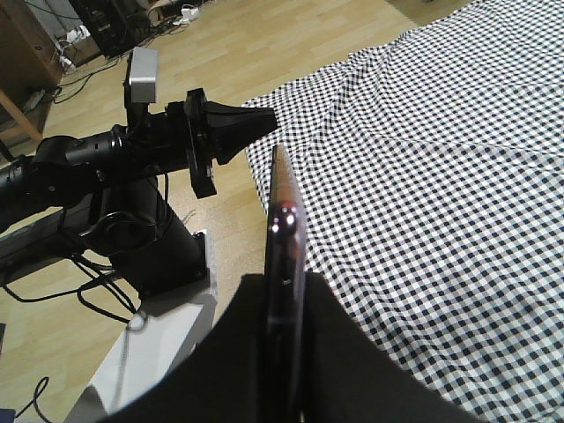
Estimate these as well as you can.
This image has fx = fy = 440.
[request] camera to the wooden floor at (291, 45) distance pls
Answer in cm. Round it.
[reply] Estimated at 267cm.
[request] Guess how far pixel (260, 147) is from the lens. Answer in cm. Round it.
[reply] About 120cm from the camera.
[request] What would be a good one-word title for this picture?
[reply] Gripper
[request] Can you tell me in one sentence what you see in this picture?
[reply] A black robotic gripper and some cables are seen over a light wooden floor, next to a black-and-white checked cloth, with a long dark object with a brown tip in the foreground.
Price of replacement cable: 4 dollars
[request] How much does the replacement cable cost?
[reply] The replacement cable costs 4 dollars.
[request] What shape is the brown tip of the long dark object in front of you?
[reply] Narrow and tapered
